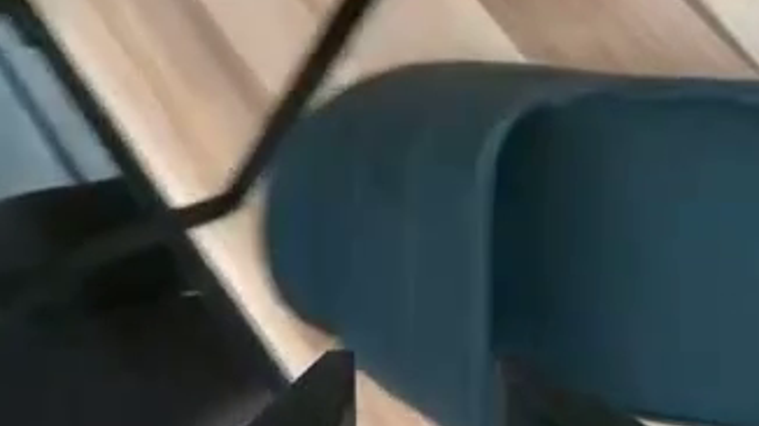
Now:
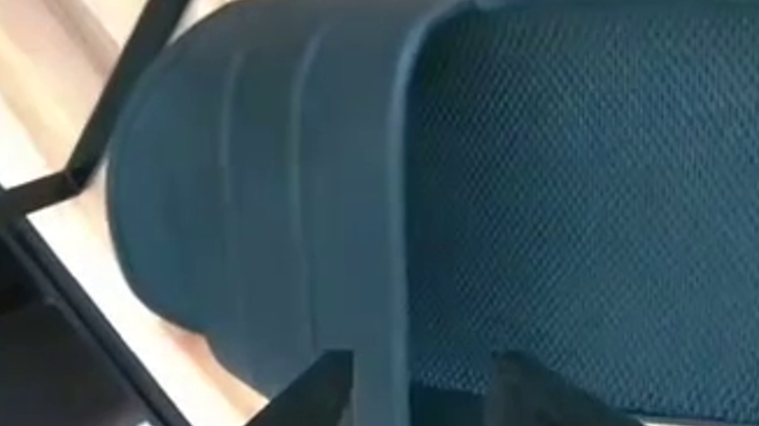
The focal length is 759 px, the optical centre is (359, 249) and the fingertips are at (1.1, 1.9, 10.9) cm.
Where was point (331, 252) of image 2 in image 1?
[435, 277]
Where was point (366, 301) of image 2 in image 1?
[453, 314]
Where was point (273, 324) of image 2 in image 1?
[390, 329]
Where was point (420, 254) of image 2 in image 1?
[505, 280]
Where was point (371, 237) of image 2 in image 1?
[464, 268]
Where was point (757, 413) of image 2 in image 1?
out of view
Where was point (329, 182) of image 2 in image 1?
[435, 224]
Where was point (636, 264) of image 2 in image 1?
[681, 300]
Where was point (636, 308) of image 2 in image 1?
[681, 336]
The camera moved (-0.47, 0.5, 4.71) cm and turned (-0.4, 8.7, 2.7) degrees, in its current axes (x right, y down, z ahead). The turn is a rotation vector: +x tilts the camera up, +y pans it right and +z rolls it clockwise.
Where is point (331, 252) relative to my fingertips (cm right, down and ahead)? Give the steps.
In image 1: (435, 277)
Lens distortion: small
Without the rotation = (435, 277) rotated by (0.4, -8.7, -2.7) degrees = (321, 271)
Disparity in y = 271 − 252 = 19 px
Pixels from centre = 271 − 249 = 22 px
Depth = (focal length × move down − pixels from centre × move ahead) / disparity = (759 × 0.5 − 22 × 4.71) / 19 = (379.5 − 103.62) / 19 = 275.88 / 19 = 14.5 cm
Right of the camera = (x − centre x) × depth / focal length = (331 − 359) × 14.5 / 759 = -0.5 cm
Down from the camera = (y − centre y) × depth / focal length = (252 − 249) × 14.5 / 759 = 0.1 cm
Offset = (right, down, depth) − fingertips = (-0.5, 0.1, 14.5) − (1.1, 1.9, 10.9) = (-1.6, -1.8, 3.6) cm
Between the fingers? no
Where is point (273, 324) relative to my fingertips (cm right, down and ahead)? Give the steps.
In image 1: (390, 329)
Lens distortion: small
Without the rotation = (390, 329) rotated by (0.4, -8.7, -2.7) degrees = (278, 325)
Disparity in x = 278 − 273 = 5 px, too small to triangulate
Estimated depth ≈ 16.3 cm
Right of the camera = (x − centre x) × depth / focal length = (273 − 359) × 16.3 / 759 = -1.8 cm
Down from the camera = (y − centre y) × depth / focal length = (324 − 249) × 16.3 / 759 = 1.6 cm
Offset = (right, down, depth) − fingertips = (-1.8, 1.6, 16.3) − (1.1, 1.9, 10.9) = (-2.9, -0.3, 5.4) cm
Between the fingers? no
